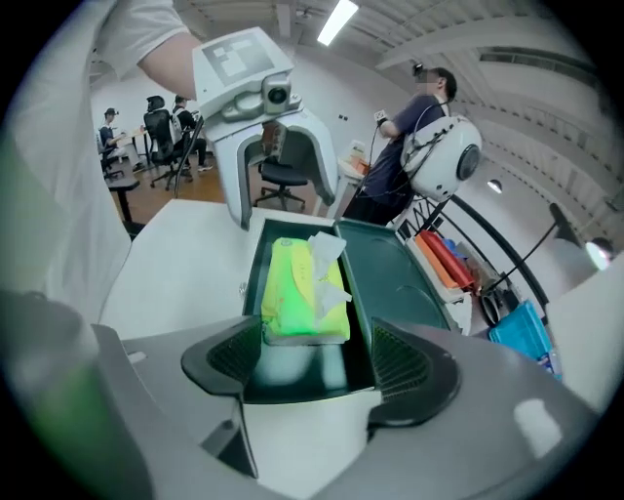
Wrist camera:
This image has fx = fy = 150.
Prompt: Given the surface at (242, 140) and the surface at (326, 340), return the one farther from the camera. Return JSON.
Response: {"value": "surface at (326, 340)"}

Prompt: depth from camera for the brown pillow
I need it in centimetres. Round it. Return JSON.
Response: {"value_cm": null}

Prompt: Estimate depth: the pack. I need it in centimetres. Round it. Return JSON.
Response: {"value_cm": 15}

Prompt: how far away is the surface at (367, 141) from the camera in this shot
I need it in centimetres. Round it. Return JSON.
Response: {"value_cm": 292}

